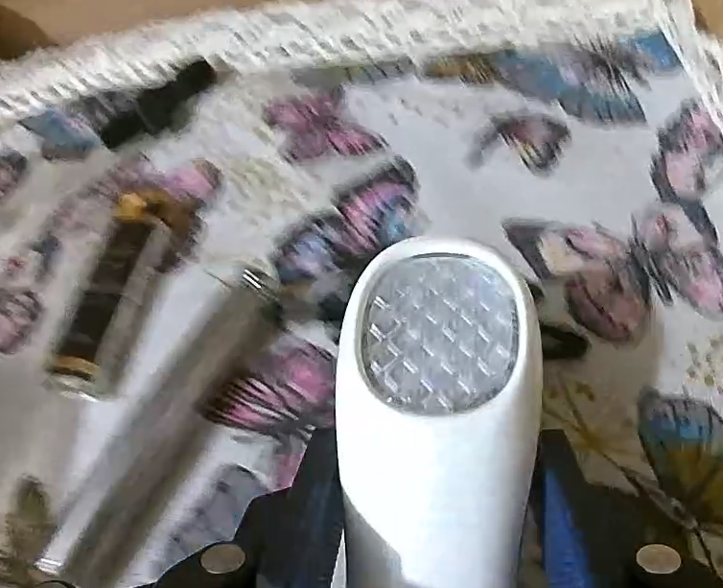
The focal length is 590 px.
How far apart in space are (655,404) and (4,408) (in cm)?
19.5

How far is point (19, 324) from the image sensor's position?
7.33 inches

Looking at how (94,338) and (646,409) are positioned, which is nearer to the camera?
(646,409)

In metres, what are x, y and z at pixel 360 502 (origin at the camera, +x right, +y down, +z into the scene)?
(-0.001, 0.035, 0.097)

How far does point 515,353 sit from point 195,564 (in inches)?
2.42

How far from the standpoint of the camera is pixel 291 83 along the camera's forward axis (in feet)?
0.828

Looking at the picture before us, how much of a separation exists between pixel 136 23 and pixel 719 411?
14.72 inches

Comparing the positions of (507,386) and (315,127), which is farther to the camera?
(315,127)

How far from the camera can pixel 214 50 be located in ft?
0.873

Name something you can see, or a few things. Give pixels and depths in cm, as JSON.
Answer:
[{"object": "metal tube", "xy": [144, 465], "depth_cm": 14.5}, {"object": "dark lighter", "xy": [105, 321], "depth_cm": 17.3}, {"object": "small black cylinder", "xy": [158, 105], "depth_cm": 24.7}, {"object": "white handheld light", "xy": [441, 436], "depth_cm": 9.3}]

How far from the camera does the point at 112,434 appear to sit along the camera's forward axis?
0.156 metres

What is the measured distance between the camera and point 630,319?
0.157 meters

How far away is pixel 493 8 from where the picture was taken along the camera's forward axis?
252mm

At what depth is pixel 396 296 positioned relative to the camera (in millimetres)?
105

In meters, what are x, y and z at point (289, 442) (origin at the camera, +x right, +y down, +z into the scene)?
(-0.019, 0.038, 0.148)

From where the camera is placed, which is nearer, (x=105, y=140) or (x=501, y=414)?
(x=501, y=414)

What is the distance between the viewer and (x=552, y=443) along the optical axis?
10.7cm

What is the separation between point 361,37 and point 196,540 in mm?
223
